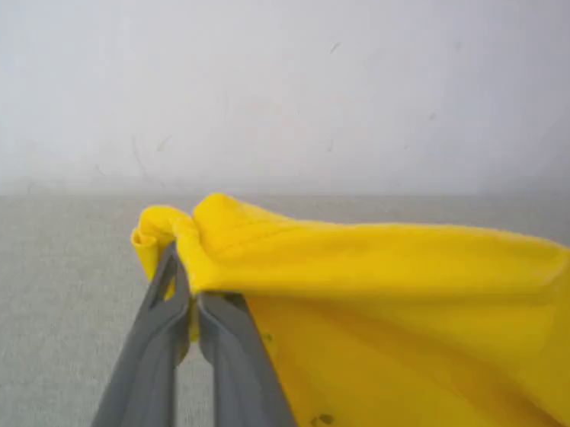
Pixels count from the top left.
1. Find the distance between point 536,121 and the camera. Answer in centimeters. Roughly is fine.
58 cm.
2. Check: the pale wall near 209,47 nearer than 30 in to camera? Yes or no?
Yes.
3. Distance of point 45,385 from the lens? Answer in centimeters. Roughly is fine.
21 cm.
